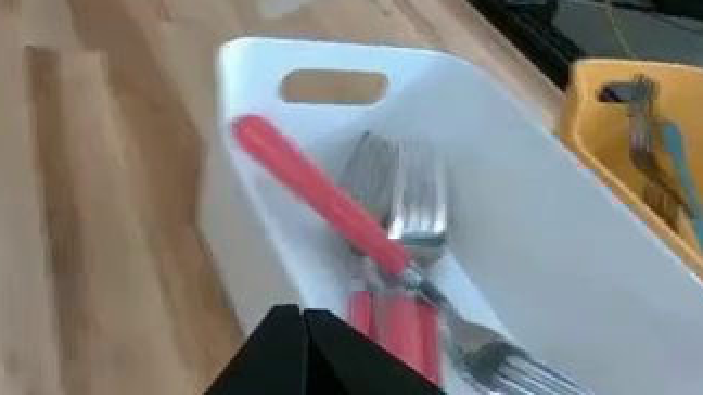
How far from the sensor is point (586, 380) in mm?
299

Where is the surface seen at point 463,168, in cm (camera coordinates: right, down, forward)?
(5.3, -1.4, 35.7)

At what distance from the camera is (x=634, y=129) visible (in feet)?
1.478

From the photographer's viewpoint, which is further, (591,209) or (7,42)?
(7,42)

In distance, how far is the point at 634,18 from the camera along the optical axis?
4.022 metres

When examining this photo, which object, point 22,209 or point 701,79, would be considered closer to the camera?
point 22,209

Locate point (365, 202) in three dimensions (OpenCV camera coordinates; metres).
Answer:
(0.005, 0.003, 0.341)

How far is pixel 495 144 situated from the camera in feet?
1.113

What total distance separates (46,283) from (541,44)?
47.6 centimetres

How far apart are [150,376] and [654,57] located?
3756 mm

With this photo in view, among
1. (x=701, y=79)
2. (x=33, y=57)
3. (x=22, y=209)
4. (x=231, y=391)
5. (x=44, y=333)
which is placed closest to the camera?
(x=231, y=391)

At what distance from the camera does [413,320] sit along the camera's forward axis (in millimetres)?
281

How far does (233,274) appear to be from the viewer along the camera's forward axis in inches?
11.03

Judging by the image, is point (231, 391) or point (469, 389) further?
point (469, 389)

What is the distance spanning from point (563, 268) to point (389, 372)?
0.794 ft

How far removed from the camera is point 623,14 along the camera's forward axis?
3.999 m

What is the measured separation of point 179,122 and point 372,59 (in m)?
0.112

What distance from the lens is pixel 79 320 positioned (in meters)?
0.253

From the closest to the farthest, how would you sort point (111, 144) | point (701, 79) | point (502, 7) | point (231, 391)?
point (231, 391) < point (111, 144) < point (701, 79) < point (502, 7)

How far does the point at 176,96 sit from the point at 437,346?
20.9 centimetres

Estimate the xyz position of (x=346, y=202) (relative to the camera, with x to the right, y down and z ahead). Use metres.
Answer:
(-0.004, 0.002, 0.308)

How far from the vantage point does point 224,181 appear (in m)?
0.280

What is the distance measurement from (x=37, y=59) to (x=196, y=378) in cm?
22.4
